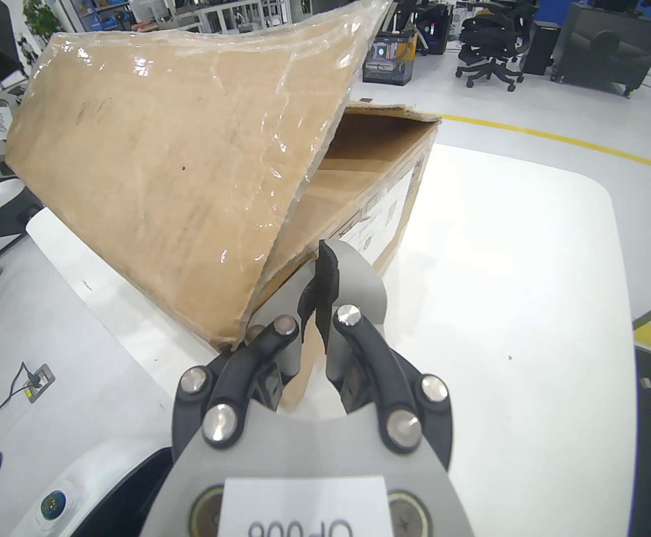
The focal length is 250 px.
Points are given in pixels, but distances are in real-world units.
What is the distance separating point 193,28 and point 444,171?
541.1 centimetres

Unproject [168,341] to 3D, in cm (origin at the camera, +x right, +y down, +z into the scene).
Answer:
(-17.3, 9.5, 28.2)

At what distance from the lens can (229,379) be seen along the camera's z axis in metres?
0.067

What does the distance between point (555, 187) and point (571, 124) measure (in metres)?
2.120

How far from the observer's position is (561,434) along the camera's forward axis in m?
0.181

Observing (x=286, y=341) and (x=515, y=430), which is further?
(x=515, y=430)

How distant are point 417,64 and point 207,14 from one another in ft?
11.560

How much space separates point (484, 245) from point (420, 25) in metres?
3.652

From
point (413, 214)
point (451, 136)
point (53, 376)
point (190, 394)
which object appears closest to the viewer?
point (190, 394)

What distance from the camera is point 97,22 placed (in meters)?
3.577

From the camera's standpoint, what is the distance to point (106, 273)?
0.367 meters

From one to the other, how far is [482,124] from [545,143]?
1.414 ft

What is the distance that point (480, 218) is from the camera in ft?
1.123

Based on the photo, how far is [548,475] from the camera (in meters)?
0.166

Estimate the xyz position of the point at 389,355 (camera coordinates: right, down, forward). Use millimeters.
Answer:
(22, 29, 73)

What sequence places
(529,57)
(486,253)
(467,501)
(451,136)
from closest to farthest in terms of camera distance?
(467,501)
(486,253)
(451,136)
(529,57)

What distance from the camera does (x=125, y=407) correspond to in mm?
815

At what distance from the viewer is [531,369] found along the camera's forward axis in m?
0.217

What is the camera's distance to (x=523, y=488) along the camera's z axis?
0.165 meters

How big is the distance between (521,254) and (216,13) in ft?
18.171

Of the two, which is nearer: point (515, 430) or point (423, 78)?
point (515, 430)

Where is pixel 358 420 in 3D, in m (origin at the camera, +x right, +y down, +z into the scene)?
(0.010, 0.039, 0.059)

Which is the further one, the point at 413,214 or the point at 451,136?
the point at 451,136
